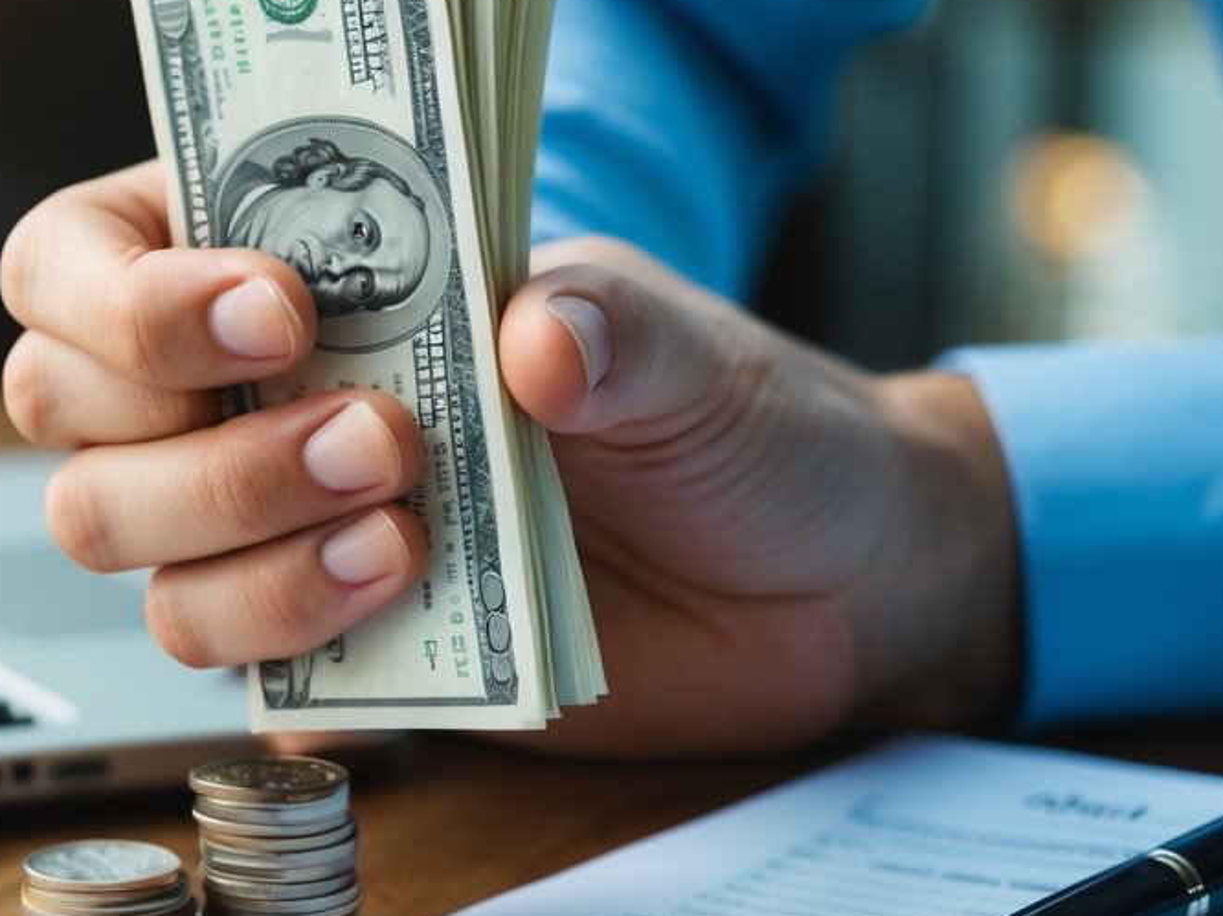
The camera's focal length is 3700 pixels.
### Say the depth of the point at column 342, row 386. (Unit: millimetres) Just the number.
635

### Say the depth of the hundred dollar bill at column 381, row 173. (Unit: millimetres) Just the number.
624

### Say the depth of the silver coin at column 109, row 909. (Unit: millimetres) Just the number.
577

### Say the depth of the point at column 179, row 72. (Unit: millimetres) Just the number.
647

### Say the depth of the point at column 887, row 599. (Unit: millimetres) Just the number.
728

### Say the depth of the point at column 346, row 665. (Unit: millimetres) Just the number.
641

